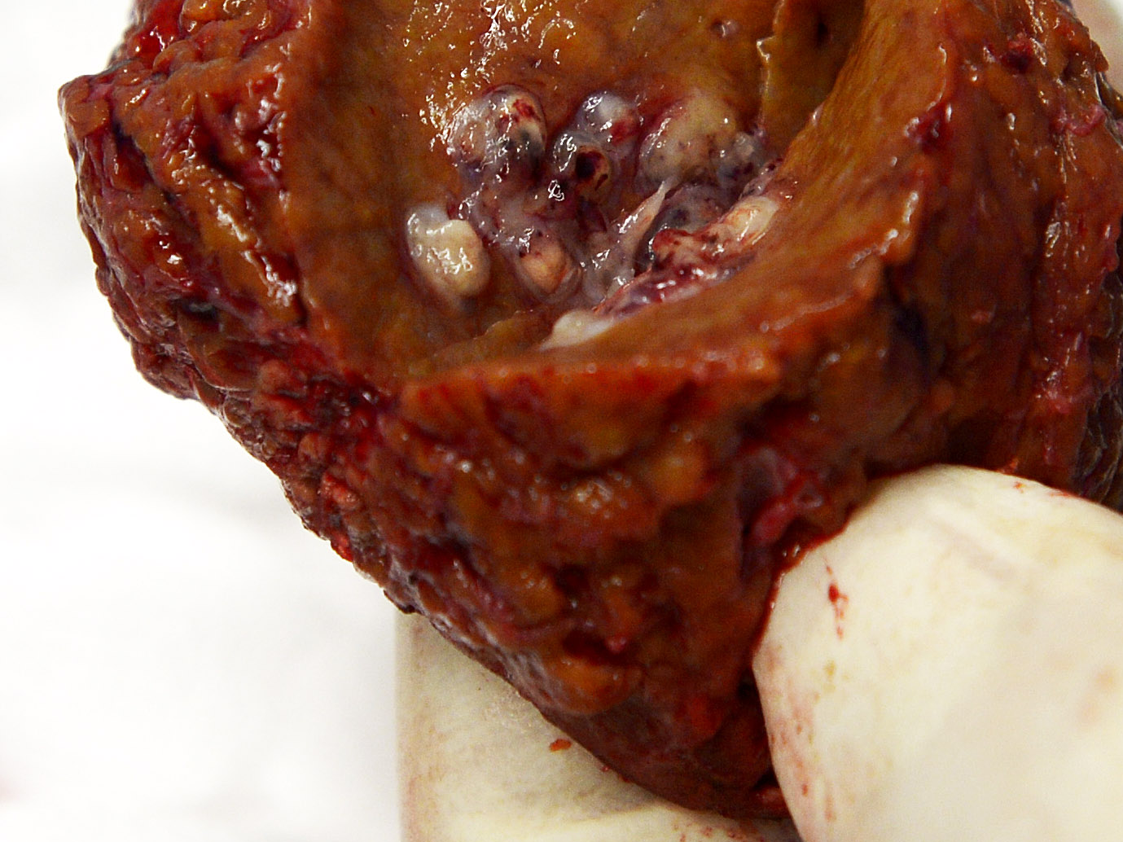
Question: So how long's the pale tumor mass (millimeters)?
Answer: approx. 20 millimetres

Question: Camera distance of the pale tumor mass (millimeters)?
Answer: approx. 149 millimetres

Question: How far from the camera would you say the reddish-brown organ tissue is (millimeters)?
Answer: approx. 150 millimetres

